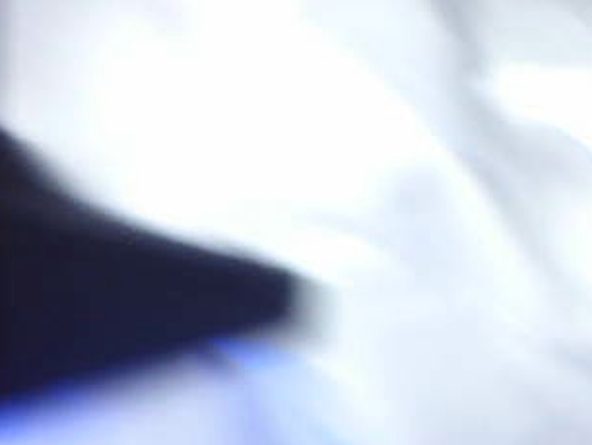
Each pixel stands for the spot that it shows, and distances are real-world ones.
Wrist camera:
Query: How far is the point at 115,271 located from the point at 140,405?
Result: Roughly 2.8 cm.
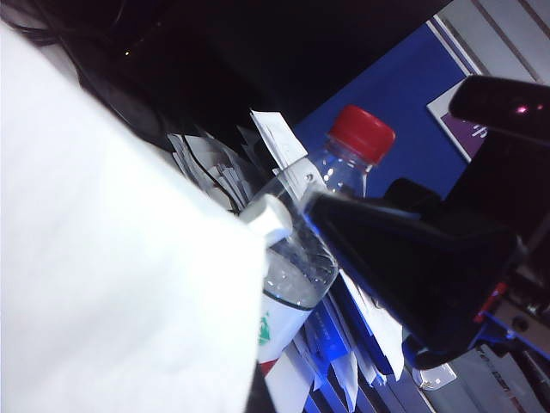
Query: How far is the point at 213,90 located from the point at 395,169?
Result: Roughly 34.7 cm.
